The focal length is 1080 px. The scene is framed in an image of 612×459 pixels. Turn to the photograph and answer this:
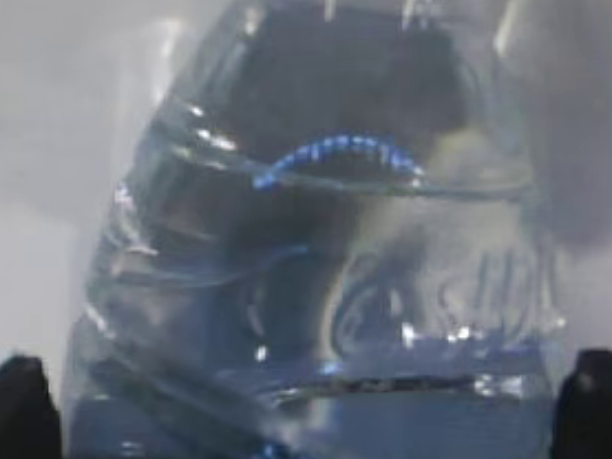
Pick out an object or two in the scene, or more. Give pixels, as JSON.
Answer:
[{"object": "clear plastic water bottle", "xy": [319, 310]}]

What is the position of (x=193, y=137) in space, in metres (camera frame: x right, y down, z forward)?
(-0.015, -0.012, 0.147)

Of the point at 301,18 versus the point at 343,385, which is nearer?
the point at 343,385

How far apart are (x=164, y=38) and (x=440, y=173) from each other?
0.149ft

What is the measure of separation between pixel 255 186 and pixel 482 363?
36 mm

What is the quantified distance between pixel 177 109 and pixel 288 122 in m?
0.023

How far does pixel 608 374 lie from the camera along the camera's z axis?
0.109 m

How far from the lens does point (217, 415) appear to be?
0.399 ft

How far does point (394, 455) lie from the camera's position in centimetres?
12.0

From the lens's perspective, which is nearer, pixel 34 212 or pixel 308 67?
pixel 308 67

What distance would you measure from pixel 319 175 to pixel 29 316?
2.39 inches

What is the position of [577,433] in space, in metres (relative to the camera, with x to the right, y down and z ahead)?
(0.027, 0.020, 0.111)

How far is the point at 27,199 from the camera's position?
165mm

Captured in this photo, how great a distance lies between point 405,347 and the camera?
0.422 feet

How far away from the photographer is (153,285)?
0.455 ft

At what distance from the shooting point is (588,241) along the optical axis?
154mm

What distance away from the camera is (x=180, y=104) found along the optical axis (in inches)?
6.04
